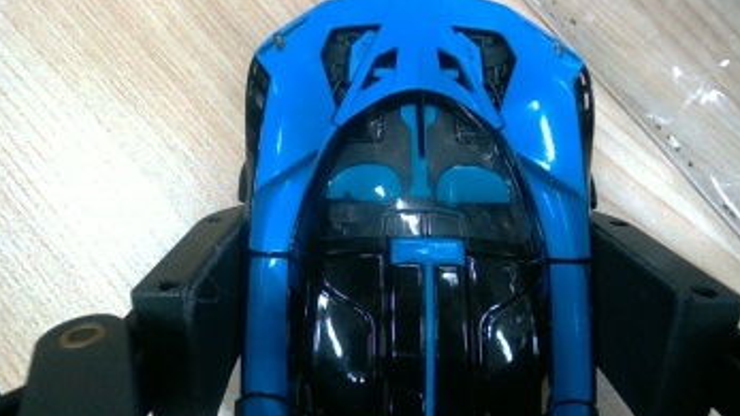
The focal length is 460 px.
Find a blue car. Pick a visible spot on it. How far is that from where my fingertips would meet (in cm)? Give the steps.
Where the fingertips would meet: pixel (398, 252), depth ≈ 11.2 cm
Blue car: pixel (416, 184), depth ≈ 8.2 cm
Forward = object depth − fingertip depth = 8.2 − 11.2 = -3.0 cm
Right of the fingertips ≈ 0.1 cm
Down from the fingertips ≈ -1.4 cm
Total distance = √(forward² + right² + down²) = √((-3.0)² + 0.1² + (-1.4)²) = 3.3 cm
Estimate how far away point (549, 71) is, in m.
0.088
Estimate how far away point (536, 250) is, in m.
0.077
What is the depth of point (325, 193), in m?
0.078
